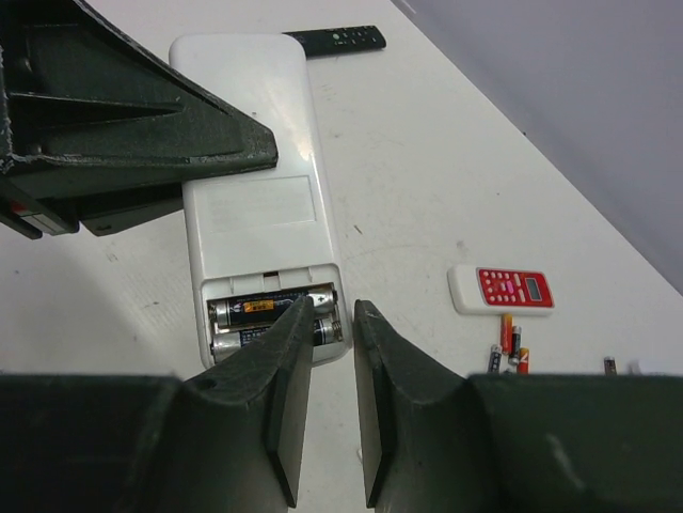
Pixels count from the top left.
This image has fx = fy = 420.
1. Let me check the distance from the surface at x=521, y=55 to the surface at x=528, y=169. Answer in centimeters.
about 17.1 cm
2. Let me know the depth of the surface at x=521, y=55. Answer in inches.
about 24.0 in
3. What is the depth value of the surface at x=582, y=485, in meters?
about 0.029 m
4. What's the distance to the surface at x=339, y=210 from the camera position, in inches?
about 17.7 in
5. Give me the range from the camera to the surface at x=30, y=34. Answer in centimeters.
about 13.3 cm
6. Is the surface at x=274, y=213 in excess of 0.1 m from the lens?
yes
